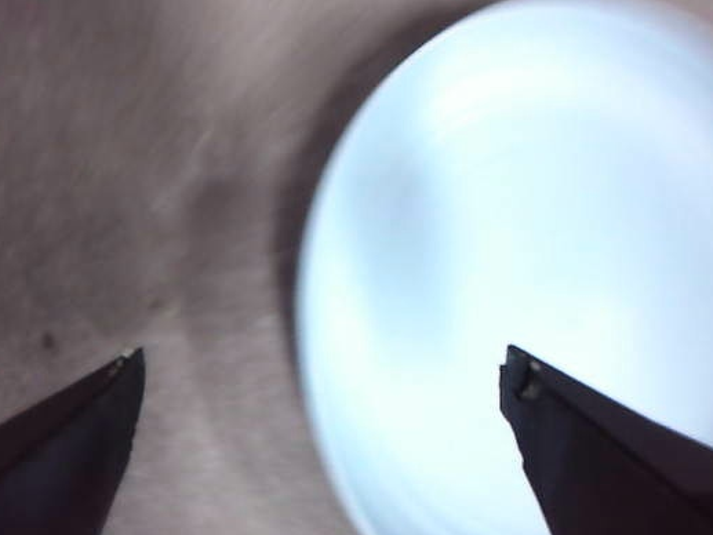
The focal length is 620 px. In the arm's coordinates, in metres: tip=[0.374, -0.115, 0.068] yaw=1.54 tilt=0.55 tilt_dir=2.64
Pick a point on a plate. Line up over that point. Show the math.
Plate: at (538, 189)
Going straight down, the gripper lands at: (274, 355)
Gap right in the picture ≈ 0.088 m
Gap up in the picture ≈ 0.054 m
Picture right, in the arm's axes = (cos(yaw), sin(yaw)) = (cos(1.54), sin(1.54)) = (0.031, 1.000)
Picture up, in the arm's axes = (-sin(yaw), cos(yaw)) = (-1.000, 0.031)
Move = gap right × picture right + gap up × picture up = 0.088 × (0.031, 1.000) + 0.054 × (-1.000, 0.031) = (-0.051, 0.090) m
Goal = tip + move = (0.374, -0.115) + (-0.051, 0.090) = (0.323, -0.025) m
Distance to move = √((-0.051)² + 0.090²) = 0.103 m
Lined up before the move (within 0.02 m)? 0.103 ≥ 0.02, so no
